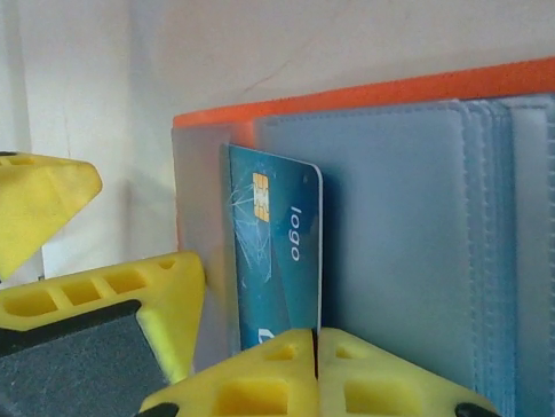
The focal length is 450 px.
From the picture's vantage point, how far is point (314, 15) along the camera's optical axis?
0.331 ft

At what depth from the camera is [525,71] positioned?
0.06m

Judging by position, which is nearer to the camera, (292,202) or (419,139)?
(419,139)

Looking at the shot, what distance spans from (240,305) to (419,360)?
0.207ft

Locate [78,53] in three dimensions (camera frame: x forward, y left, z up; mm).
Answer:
(290, 126, 99)

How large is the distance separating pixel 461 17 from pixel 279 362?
65 mm

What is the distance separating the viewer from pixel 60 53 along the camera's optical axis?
0.34 meters

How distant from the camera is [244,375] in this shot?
74 mm

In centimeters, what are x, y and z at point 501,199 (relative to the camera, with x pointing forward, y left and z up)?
(6.6, -3.4, 0.1)

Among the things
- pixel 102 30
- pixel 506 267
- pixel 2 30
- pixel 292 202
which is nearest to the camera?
pixel 506 267

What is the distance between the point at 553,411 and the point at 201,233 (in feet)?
0.38

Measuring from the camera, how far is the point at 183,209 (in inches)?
6.72

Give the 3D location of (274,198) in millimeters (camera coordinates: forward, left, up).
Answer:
(111, 1, 2)

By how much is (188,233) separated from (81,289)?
0.05 metres

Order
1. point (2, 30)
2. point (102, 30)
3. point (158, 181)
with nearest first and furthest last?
point (158, 181), point (102, 30), point (2, 30)

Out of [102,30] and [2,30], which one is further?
[2,30]

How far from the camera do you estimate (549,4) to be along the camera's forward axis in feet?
0.19

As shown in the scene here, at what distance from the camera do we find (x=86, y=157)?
30.6 centimetres

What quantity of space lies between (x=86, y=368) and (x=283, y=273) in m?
0.05

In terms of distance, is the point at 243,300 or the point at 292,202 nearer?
the point at 292,202

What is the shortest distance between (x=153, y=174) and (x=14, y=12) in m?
0.43

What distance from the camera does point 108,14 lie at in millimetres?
228

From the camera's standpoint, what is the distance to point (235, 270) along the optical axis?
0.14 metres
